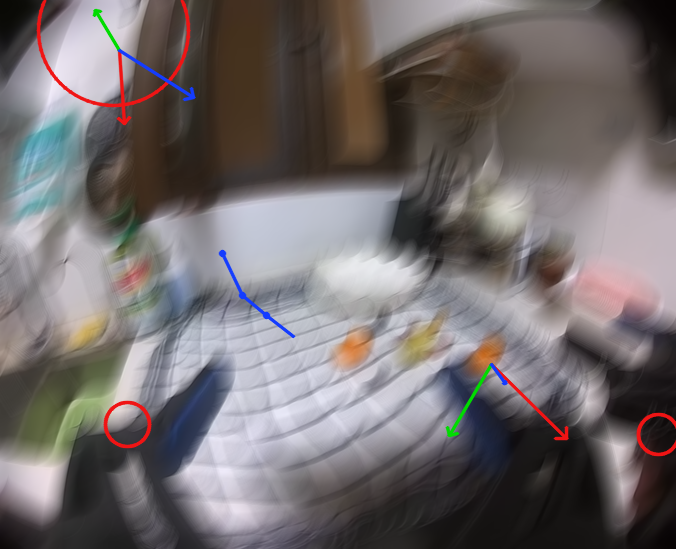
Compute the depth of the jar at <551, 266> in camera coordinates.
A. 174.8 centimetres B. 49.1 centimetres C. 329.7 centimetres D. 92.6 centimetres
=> B. 49.1 centimetres
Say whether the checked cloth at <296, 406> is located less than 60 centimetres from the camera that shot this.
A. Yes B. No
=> A. Yes
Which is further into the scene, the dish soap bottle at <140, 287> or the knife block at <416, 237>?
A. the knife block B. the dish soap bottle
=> A. the knife block
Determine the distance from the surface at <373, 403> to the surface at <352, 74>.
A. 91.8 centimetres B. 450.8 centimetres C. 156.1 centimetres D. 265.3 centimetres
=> A. 91.8 centimetres
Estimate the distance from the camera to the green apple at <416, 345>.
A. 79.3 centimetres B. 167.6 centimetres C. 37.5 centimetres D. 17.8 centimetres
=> C. 37.5 centimetres
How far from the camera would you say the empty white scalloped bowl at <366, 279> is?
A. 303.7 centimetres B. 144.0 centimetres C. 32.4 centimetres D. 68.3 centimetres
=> D. 68.3 centimetres
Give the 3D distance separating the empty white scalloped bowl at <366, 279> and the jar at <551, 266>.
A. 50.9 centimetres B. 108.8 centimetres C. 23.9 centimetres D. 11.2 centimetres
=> A. 50.9 centimetres
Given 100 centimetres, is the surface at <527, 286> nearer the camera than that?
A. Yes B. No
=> A. Yes
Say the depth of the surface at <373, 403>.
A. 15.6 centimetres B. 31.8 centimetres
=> B. 31.8 centimetres
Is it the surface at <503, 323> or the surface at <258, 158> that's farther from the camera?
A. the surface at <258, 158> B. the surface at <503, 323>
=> A. the surface at <258, 158>
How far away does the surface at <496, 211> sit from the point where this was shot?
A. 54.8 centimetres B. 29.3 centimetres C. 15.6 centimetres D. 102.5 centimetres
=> A. 54.8 centimetres
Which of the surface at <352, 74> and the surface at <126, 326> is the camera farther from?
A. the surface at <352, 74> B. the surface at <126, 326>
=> A. the surface at <352, 74>
